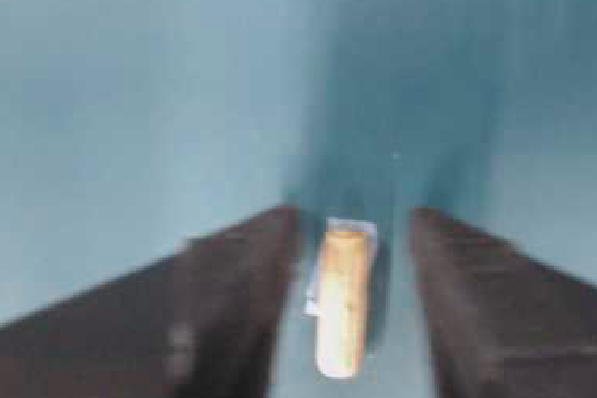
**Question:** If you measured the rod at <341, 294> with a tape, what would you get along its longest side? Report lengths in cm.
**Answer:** 2.7 centimetres.

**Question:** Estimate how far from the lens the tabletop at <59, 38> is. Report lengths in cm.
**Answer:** 17.6 centimetres.

